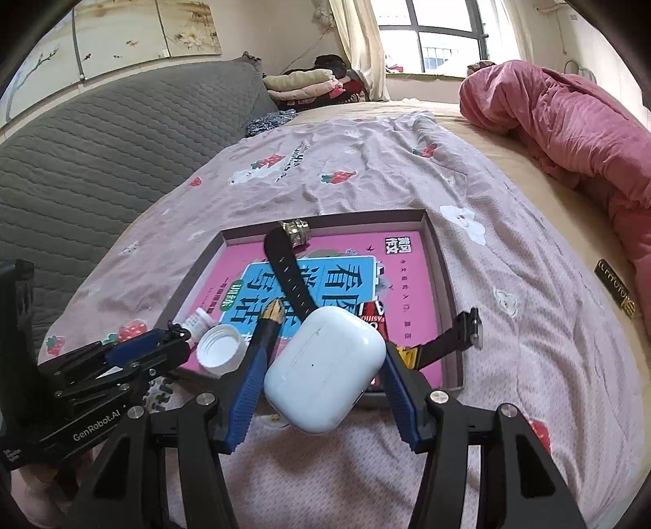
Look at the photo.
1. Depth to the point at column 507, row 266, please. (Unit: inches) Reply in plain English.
The point at column 507, row 266 is at a depth of 9.3 in.
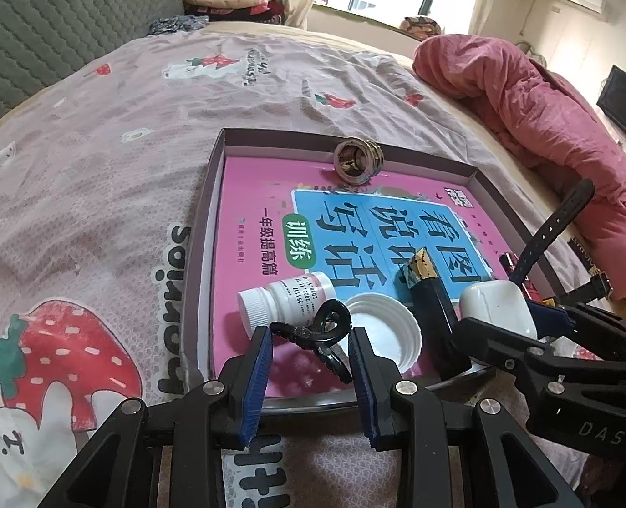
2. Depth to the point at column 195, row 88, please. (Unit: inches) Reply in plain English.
The point at column 195, row 88 is at a depth of 13.7 in.
